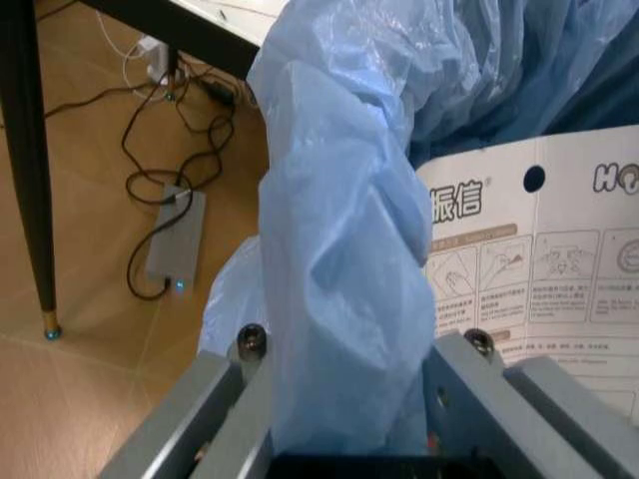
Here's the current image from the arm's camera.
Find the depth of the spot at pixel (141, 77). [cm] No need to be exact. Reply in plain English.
Roughly 126 centimetres.
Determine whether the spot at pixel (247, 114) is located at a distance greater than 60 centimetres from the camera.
Yep.
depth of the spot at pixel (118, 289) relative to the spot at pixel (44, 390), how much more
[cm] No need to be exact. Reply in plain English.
Something like 15 centimetres.
